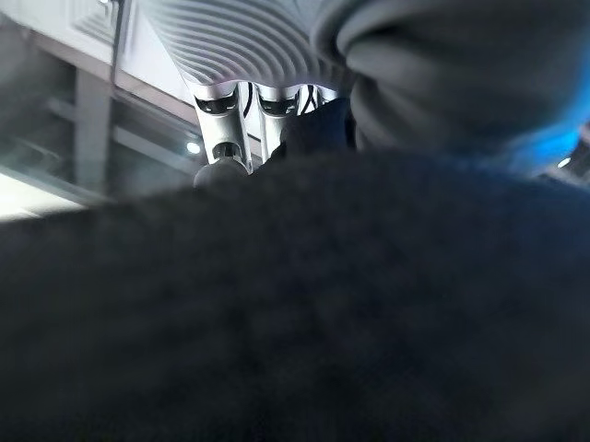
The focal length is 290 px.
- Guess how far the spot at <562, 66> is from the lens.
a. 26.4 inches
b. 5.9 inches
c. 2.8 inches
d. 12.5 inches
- c. 2.8 inches
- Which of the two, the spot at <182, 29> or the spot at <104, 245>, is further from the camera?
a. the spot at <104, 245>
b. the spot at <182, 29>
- b. the spot at <182, 29>
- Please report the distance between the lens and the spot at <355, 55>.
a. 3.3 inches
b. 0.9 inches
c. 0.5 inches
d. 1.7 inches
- a. 3.3 inches
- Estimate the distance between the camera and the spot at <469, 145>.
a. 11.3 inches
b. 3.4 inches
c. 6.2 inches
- b. 3.4 inches
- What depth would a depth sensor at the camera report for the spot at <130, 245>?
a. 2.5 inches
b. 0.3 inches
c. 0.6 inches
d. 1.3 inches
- a. 2.5 inches
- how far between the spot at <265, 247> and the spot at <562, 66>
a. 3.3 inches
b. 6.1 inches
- a. 3.3 inches
